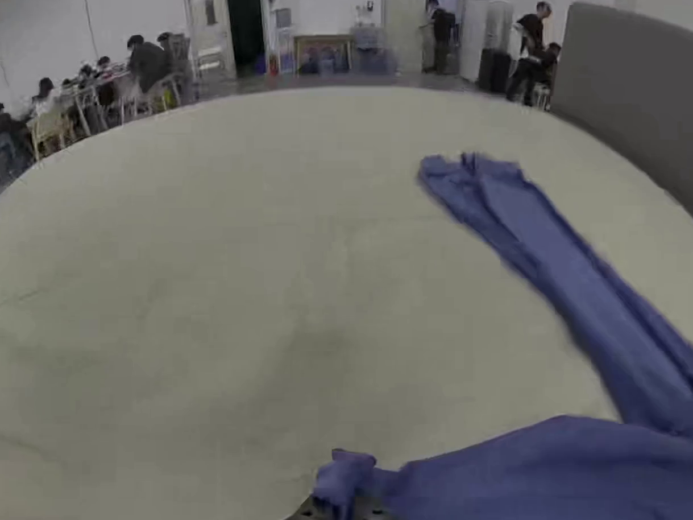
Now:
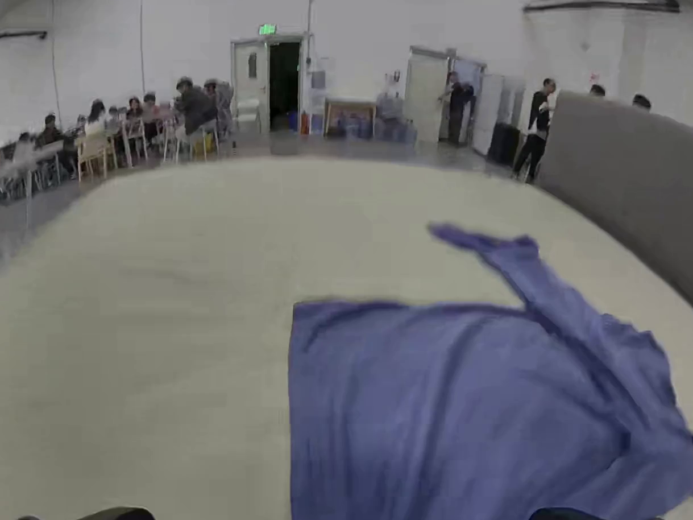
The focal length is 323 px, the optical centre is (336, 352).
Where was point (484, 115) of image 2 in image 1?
[470, 41]
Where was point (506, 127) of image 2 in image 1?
[495, 53]
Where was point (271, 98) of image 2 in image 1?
[234, 43]
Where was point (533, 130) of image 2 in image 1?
[524, 55]
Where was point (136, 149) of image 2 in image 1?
[92, 117]
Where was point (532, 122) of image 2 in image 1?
[524, 47]
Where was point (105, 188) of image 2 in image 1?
[23, 177]
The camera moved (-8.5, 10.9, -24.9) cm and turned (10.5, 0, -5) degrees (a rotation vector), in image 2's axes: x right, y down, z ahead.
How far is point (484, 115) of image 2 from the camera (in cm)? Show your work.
Match in image 1: (470, 41)
Lens distortion: too large to triangulate
Estimated depth ≈ 508.9 cm
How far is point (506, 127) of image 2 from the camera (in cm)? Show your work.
Match in image 1: (495, 53)
Lens distortion: too large to triangulate
Estimated depth ≈ 434.8 cm
